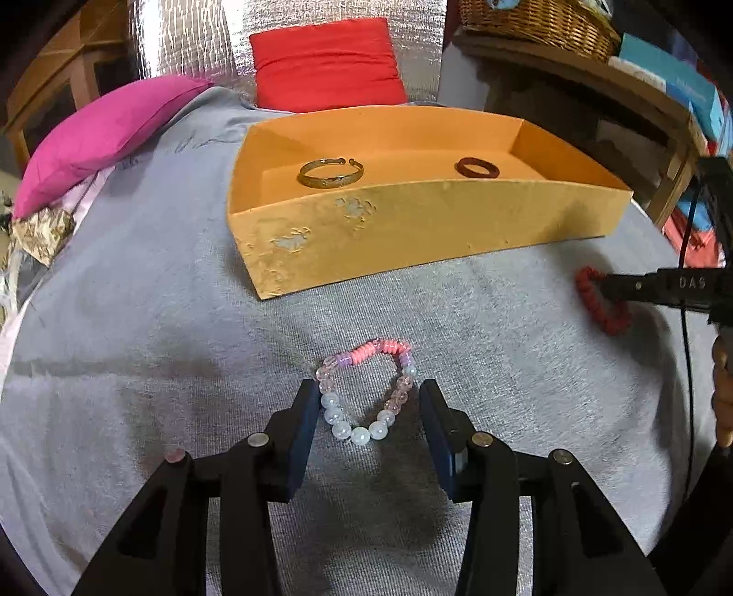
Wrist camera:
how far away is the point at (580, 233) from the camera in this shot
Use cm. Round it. 20 cm
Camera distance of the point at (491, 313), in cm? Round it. 15 cm
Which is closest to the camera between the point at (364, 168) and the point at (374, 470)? The point at (374, 470)
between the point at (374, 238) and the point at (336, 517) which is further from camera The point at (374, 238)
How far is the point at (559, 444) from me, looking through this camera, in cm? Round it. 11 cm
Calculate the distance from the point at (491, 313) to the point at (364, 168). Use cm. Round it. 20 cm
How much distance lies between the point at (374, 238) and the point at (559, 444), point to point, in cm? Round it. 15 cm
